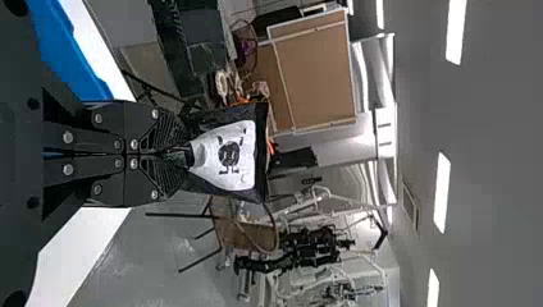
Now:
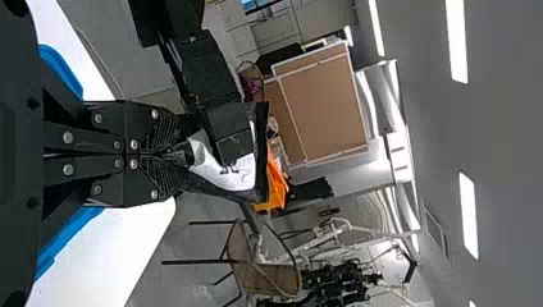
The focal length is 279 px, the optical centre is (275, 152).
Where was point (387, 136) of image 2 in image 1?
[376, 111]
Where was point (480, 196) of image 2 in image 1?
[455, 176]
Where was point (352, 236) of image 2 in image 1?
[331, 203]
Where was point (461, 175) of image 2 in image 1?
[440, 157]
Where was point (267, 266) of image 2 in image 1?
[247, 225]
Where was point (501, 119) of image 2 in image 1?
[485, 103]
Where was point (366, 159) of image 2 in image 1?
[353, 132]
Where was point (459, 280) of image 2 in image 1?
[424, 251]
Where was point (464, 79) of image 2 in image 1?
[457, 61]
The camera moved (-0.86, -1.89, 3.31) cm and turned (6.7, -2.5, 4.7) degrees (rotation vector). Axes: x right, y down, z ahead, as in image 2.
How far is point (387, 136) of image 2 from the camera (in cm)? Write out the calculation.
Same point in image 1: (376, 111)
Lens distortion: small
Without the rotation = (376, 111) rotated by (-6.7, 2.5, -4.7) degrees = (386, 135)
Parallax in x = 386 - 387 = -1 px, too small to triangulate
Depth by eye: about 441.4 cm
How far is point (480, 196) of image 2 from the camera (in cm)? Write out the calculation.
Same point in image 1: (455, 176)
Lens distortion: small
Without the rotation = (455, 176) rotated by (-6.7, 2.5, -4.7) degrees = (478, 194)
Parallax in x = 478 - 480 = -2 px, too small to triangulate
Depth by eye: about 317.6 cm
